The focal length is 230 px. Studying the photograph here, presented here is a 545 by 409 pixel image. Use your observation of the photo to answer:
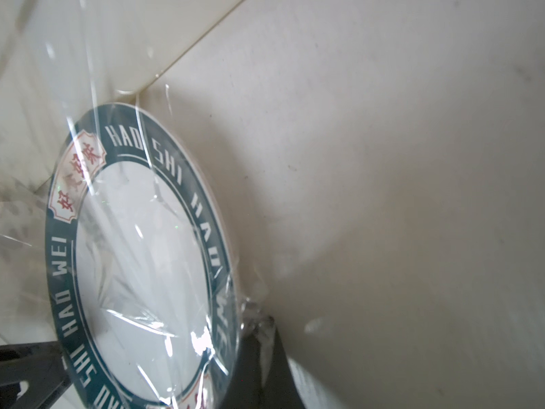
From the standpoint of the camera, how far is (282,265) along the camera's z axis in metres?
0.094

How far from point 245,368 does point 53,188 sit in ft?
0.631

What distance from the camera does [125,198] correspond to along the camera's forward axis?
0.419ft

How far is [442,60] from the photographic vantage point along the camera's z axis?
0.226 ft

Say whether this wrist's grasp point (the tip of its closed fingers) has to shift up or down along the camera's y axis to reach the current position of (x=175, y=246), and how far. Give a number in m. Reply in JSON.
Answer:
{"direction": "up", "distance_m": 0.030}

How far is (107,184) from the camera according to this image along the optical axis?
0.135 metres

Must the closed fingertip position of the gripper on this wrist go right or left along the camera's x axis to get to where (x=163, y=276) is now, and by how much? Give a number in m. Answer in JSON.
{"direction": "left", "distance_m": 0.052}

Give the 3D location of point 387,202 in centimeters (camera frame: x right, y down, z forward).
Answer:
(3.7, -0.1, 7.7)

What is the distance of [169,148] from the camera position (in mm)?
103

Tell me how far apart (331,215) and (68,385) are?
23.5cm

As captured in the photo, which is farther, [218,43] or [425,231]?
[218,43]

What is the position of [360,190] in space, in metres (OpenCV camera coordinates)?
(0.030, -0.005, 0.080)

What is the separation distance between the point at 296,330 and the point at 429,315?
1.80 inches

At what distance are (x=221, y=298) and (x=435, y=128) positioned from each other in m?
0.097

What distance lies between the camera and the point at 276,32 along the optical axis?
88mm

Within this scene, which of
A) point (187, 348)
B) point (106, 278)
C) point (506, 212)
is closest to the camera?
point (506, 212)

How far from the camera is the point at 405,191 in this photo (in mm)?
75

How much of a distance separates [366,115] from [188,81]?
0.268 ft

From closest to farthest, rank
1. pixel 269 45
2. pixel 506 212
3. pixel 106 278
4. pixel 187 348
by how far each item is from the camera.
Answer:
pixel 506 212 < pixel 269 45 < pixel 187 348 < pixel 106 278

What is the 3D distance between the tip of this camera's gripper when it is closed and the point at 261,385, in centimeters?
3.1

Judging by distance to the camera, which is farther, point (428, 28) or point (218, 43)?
point (218, 43)

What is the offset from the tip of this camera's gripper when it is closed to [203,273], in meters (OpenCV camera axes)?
(-0.026, -0.020, 0.009)

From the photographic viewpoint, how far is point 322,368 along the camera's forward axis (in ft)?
0.294

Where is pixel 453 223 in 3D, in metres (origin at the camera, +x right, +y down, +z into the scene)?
(0.052, 0.005, 0.070)

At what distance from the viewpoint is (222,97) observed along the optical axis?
0.327 ft

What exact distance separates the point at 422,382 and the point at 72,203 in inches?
8.46
